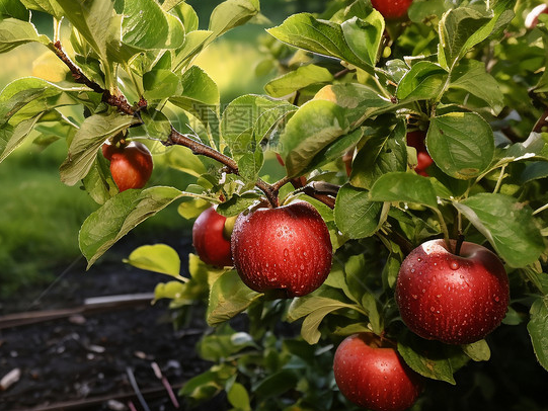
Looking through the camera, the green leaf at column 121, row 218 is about 70.2 cm away.
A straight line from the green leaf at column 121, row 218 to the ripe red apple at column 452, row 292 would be 23.1 cm long.
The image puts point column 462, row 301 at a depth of 66.7 cm.
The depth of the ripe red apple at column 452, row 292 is 66.5 cm.
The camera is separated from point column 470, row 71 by 66.4 cm.
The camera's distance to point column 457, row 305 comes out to 66.7 cm.
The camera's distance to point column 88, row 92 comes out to 69.4 cm.
